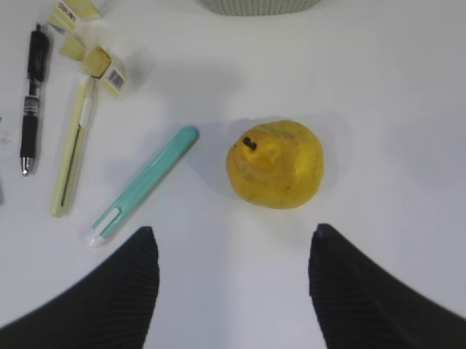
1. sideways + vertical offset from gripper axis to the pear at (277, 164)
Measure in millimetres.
Right 32mm; down 24mm
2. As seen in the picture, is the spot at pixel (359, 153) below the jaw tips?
No
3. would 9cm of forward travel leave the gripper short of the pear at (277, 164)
Yes
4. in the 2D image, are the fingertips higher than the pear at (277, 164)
No
